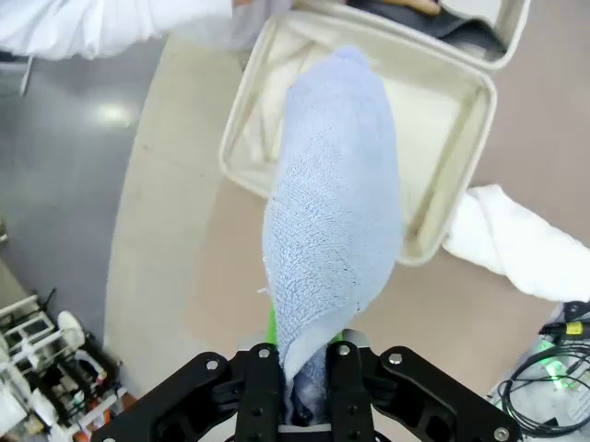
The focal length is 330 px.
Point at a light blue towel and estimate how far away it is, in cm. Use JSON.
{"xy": [334, 222], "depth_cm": 13.4}
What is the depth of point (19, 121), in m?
2.12
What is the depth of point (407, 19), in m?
0.33
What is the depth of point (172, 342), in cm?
190.5
